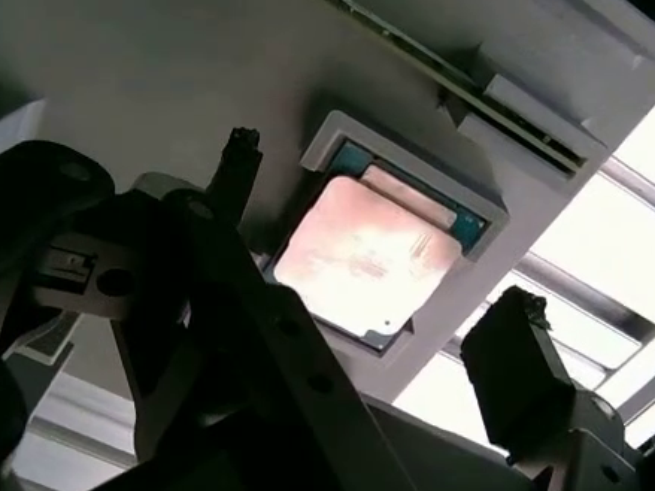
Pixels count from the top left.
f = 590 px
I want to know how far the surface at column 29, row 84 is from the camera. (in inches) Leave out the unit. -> 6.3
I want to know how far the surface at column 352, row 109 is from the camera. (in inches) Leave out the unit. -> 6.3
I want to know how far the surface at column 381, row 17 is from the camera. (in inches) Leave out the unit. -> 5.8
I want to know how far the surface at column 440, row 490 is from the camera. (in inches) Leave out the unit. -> 3.0
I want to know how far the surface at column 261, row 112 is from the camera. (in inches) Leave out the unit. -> 6.4
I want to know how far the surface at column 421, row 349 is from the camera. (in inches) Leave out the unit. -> 7.8
